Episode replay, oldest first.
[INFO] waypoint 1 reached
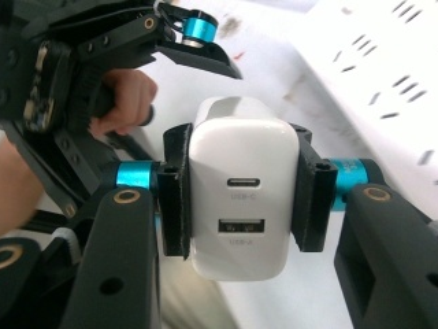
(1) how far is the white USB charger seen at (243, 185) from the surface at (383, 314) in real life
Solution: A string stretched from the surface at (383, 314) to the white USB charger seen at (243, 185) would measure 50 millimetres.
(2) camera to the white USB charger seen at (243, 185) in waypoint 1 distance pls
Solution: Looking through the camera, the white USB charger seen at (243, 185) in waypoint 1 is about 96 millimetres away.
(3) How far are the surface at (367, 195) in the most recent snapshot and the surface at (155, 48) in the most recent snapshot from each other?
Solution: Taking depth into account, the surface at (367, 195) in the most recent snapshot and the surface at (155, 48) in the most recent snapshot are 130 millimetres apart.
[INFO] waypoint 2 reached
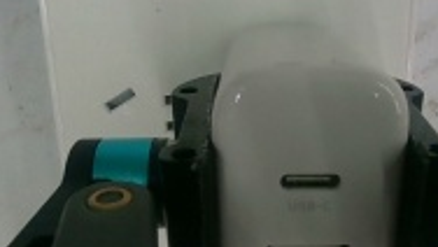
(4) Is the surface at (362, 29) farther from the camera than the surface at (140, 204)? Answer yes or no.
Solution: yes
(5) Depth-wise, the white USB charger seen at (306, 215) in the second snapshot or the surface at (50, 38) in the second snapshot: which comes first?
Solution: In the depth comparison of the white USB charger seen at (306, 215) in the second snapshot and the surface at (50, 38) in the second snapshot, the closer one is the white USB charger seen at (306, 215) in the second snapshot.
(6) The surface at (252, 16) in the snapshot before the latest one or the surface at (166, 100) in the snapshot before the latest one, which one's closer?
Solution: Between the surface at (166, 100) in the snapshot before the latest one and the surface at (252, 16) in the snapshot before the latest one, the lens is nearest to the surface at (252, 16) in the snapshot before the latest one.
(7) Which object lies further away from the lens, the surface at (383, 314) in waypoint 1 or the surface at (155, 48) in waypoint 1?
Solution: Of the surface at (383, 314) in waypoint 1 and the surface at (155, 48) in waypoint 1, the more distant from the viewpoint is the surface at (155, 48) in waypoint 1.
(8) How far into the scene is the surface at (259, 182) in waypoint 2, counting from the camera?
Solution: Judging by eye, the surface at (259, 182) in waypoint 2 is 88 millimetres from the camera.
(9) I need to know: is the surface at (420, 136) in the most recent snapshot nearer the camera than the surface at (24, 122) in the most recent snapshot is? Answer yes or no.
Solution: yes
